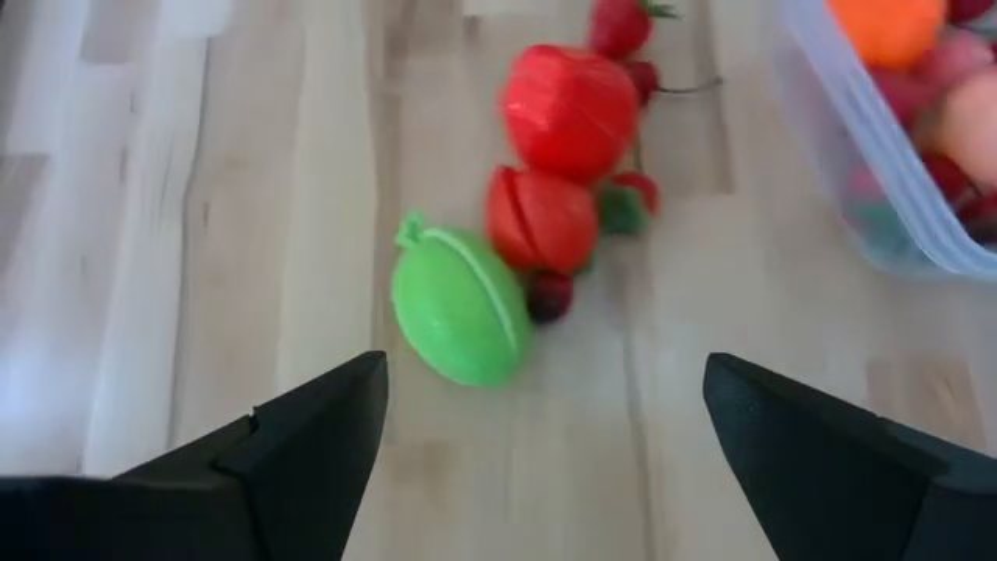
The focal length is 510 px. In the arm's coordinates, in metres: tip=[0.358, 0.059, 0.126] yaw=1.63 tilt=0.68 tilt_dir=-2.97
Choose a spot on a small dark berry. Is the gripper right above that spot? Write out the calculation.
Small dark berry: pixel (549, 293)
Where the gripper would land: (549, 415)
Error right in the picture ≈ 0.001 m
Error up in the picture ≈ 0.048 m
Picture right, in the arm's axes = (cos(yaw), sin(yaw)) = (cos(1.63), sin(1.63)) = (-0.059, 0.998)
Picture up, in the arm's axes = (-sin(yaw), cos(yaw)) = (-0.998, -0.059)
Move = error right * picture right + error up * picture up = 0.001 * (-0.059, 0.998) + 0.048 * (-0.998, -0.059) = (-0.048, -0.002) m
Goal = tip + move = (0.358, 0.059) + (-0.048, -0.002) = (0.310, 0.057) m
Distance to move = sqrt((-0.048)^2 + (-0.002)^2) = 0.048 m
Lined up (within 0.02 m)? 0.048 >= 0.02, so no
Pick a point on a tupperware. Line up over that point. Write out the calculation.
Tupperware: pixel (873, 148)
Where the gripper would land: (549, 415)
Error right in the picture ≈ 0.116 m
Error up in the picture ≈ 0.085 m
Picture right, in the arm's axes = (cos(yaw), sin(yaw)) = (cos(1.63), sin(1.63)) = (-0.059, 0.998)
Picture up, in the arm's axes = (-sin(yaw), cos(yaw)) = (-0.998, -0.059)
Move = error right * picture right + error up * picture up = 0.116 * (-0.059, 0.998) + 0.085 * (-0.998, -0.059) = (-0.092, 0.111) m
Goal = tip + move = (0.358, 0.059) + (-0.092, 0.111) = (0.266, 0.170) m
Distance to move = sqrt((-0.092)^2 + 0.111^2) = 0.144 m
Lined up to begin with (within 0.02 m)? 0.144 >= 0.02, so no
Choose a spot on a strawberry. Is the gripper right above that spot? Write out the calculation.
Strawberry: pixel (619, 25)
Where the gripper would land: (549, 415)
Error right in the picture ≈ 0.038 m
Error up in the picture ≈ 0.178 m
Picture right, in the arm's axes = (cos(yaw), sin(yaw)) = (cos(1.63), sin(1.63)) = (-0.059, 0.998)
Picture up, in the arm's axes = (-sin(yaw), cos(yaw)) = (-0.998, -0.059)
Move = error right * picture right + error up * picture up = 0.038 * (-0.059, 0.998) + 0.178 * (-0.998, -0.059) = (-0.180, 0.027) m
Goal = tip + move = (0.358, 0.059) + (-0.180, 0.027) = (0.178, 0.086) m
Distance to move = sqrt((-0.180)^2 + 0.027^2) = 0.182 m
Lined up (within 0.02 m)? 0.182 >= 0.02, so no
